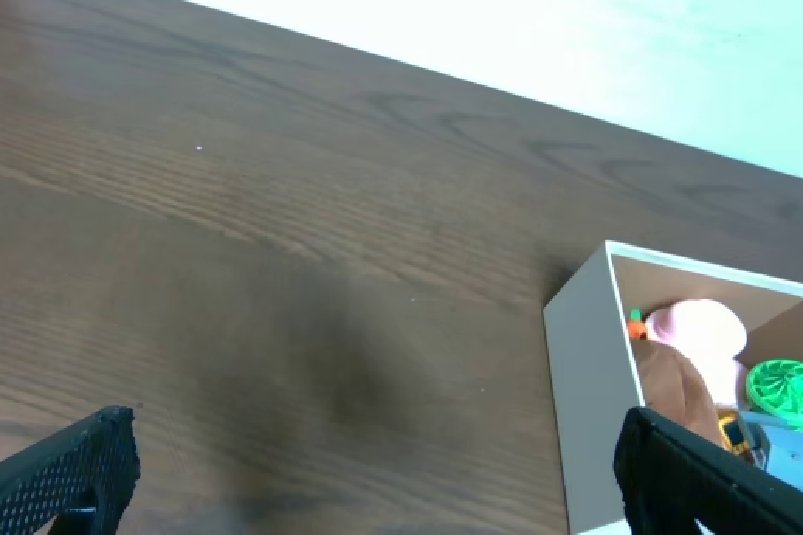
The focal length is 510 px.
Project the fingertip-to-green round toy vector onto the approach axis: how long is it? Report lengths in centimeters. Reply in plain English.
The forward offset of the green round toy from the gripper's fingertips along the tool axis is 20.5 cm.
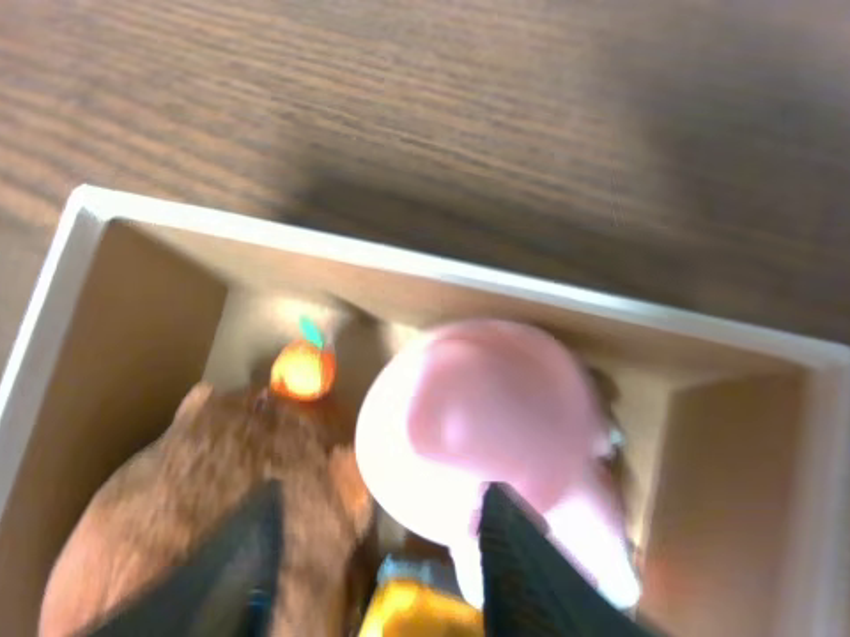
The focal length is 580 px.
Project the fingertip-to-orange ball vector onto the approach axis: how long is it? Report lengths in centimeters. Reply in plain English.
The forward offset of the orange ball from the gripper's fingertips along the tool axis is 8.9 cm.
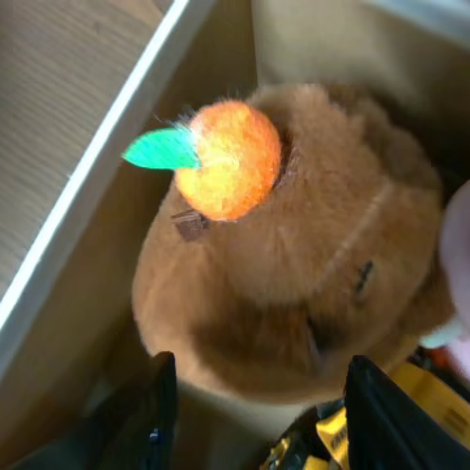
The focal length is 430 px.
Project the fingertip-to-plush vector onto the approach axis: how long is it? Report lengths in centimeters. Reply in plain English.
The forward offset of the plush from the gripper's fingertips along the tool axis is 2.5 cm.
